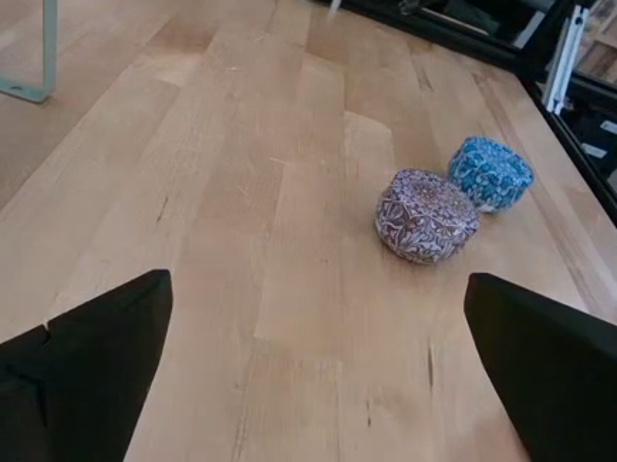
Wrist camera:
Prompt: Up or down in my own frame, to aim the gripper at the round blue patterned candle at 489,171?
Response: Down

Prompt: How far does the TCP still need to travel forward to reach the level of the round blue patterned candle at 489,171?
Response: 260 mm

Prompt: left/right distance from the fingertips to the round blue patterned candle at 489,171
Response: Right 161 mm

